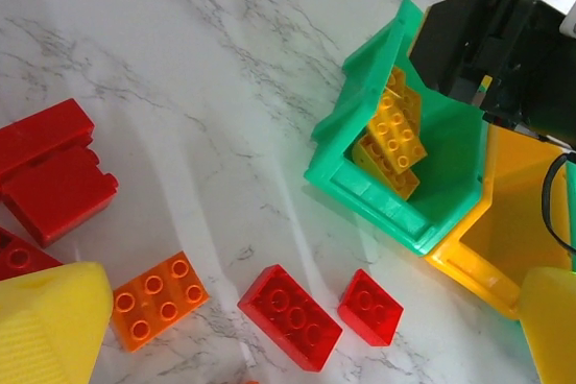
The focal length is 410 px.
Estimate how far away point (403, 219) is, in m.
0.312
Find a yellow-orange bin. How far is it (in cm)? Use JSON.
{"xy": [505, 220], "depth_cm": 42.5}
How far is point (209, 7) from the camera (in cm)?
32.9
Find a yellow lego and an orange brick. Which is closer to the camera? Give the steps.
Yellow lego: pixel (389, 128), depth ≈ 33.9 cm
Orange brick: pixel (164, 293), depth ≈ 21.8 cm
Depths: 21.8 < 33.9
Answer: orange brick
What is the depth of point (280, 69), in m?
0.349
